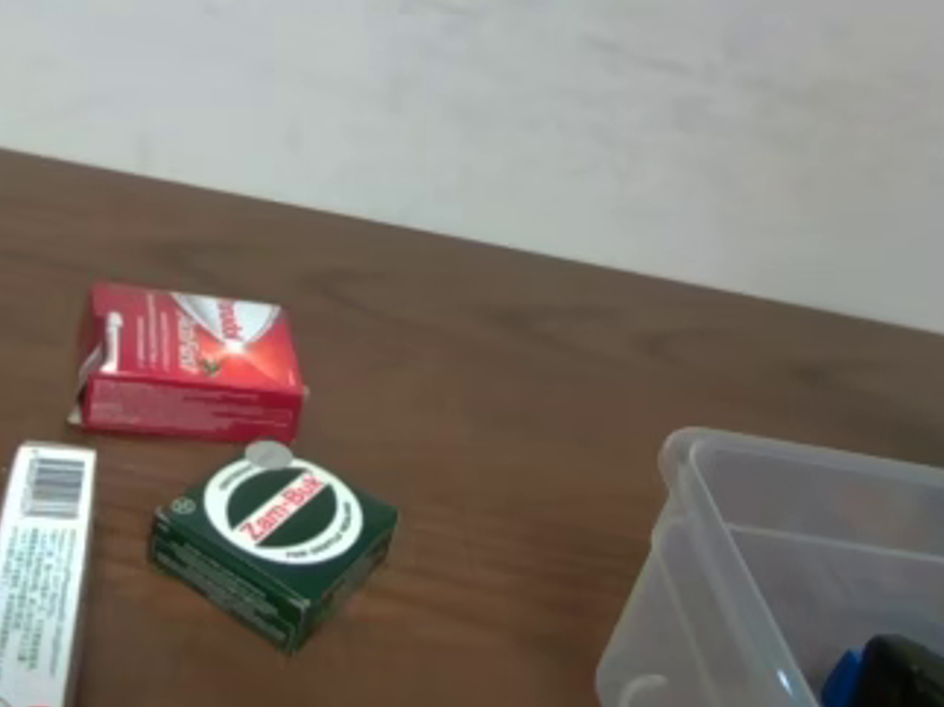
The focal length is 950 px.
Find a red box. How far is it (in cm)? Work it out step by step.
Location: (188, 363)
Edges: (87, 354), (300, 374)
Apparent span = √((300 - 87)² + (374 - 354)²) = 214 px
Real span ≈ 8.6 cm
Distance = focal length · real span / apparent span = 950 · 8.6 / 214 = 38.2 cm
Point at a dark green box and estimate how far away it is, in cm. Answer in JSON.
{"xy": [273, 539], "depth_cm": 31.9}
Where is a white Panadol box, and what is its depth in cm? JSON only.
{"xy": [21, 658], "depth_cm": 22.6}
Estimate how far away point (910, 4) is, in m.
0.57
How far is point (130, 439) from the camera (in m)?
0.38
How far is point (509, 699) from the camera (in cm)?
31.9
